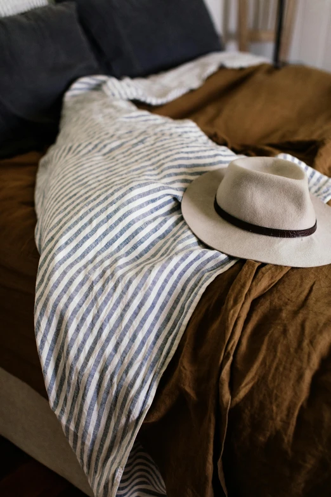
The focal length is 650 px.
Distance of the spot at pixel x=238, y=179 from camera < 2000 millimetres? Return a boolean. true
Distance of the hat crown near x=267, y=193 from camera < 860 millimetres? Return a boolean. false
Distance of the spot at pixel x=12, y=194 from camera < 1000 millimetres? Return a boolean. false
Distance of the dark leather hat band near x=260, y=228 from camera < 2000 millimetres? Return a boolean. true
Distance of the spot at pixel x=80, y=242 from camera < 2000 millimetres? Return a boolean. true
Distance of the spot at pixel x=151, y=346 from camera < 2000 millimetres? Return a boolean. true
